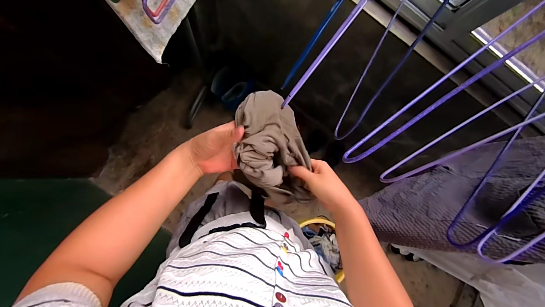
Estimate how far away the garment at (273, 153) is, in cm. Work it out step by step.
Edges: (259, 90), (282, 203)
Actual span ≈ 20.2 cm
Span in pixels = √((282 − 259)² + (203 − 90)²) = 115 px
Focal length ≈ 240 px
Depth = focal length × actual span / span in pixels = 240 × 20.2 / 115 = 42.2 cm
